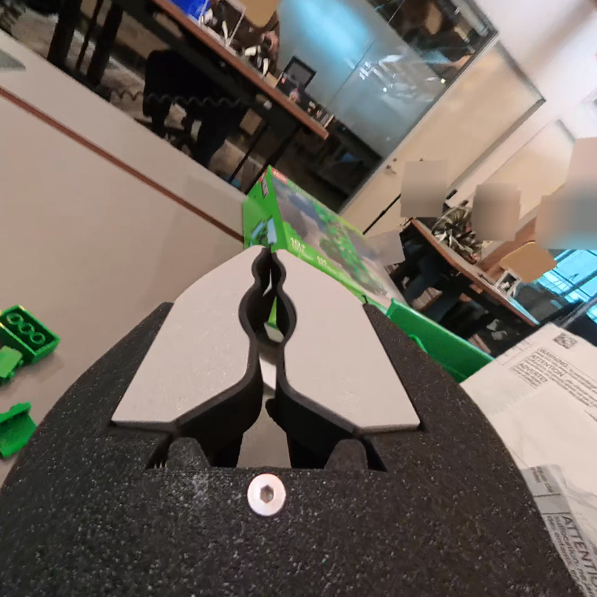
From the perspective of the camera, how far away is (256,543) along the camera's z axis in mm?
47

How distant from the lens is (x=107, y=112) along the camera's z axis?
0.423m

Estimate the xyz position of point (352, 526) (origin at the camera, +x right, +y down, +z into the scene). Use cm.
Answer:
(0.7, 3.3, 5.0)

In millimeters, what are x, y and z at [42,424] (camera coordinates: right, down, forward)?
(-51, 25, 60)

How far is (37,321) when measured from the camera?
16.9cm

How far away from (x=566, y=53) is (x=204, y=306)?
4924 mm

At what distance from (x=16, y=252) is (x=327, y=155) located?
3960 millimetres

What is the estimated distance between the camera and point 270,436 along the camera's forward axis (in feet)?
0.803

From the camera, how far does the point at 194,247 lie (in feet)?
1.128

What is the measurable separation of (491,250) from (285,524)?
12.993ft

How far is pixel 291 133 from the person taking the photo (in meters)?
1.576

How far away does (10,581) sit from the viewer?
40 mm

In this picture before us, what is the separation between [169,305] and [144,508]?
52 millimetres

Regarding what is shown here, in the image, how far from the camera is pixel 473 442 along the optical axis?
2.61 inches

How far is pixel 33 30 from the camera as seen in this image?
2.116m

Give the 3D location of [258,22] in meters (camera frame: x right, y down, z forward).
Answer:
(-0.176, -1.165, 1.237)

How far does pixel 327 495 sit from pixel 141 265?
0.270m

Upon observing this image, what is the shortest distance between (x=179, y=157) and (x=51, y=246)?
32.9cm
